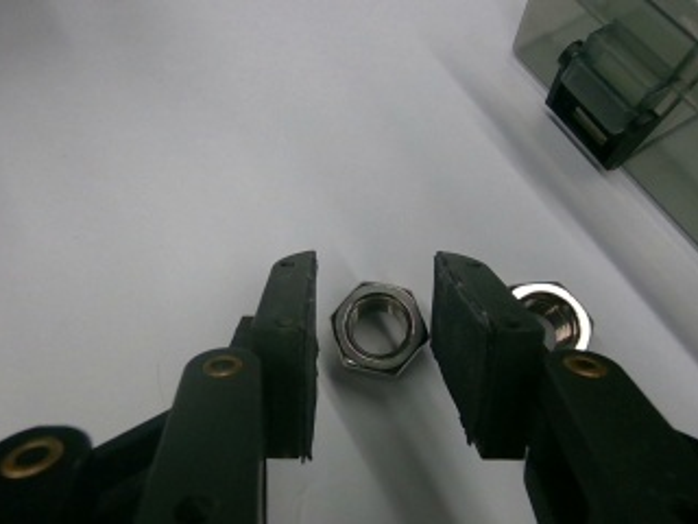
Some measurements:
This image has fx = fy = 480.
Operator: Which of point (319, 70) and point (557, 243) is at the front, depth-wise?
Robot: point (557, 243)
Operator: What's the distance from my viewpoint to point (247, 280) in centimetres?
Robot: 12.9
Operator: How far are point (557, 243) and point (103, 300) from each other in centimetres?
Robot: 12.4
Operator: Can you measure point (528, 22) to point (696, 343) in centimetres?
Robot: 9.8
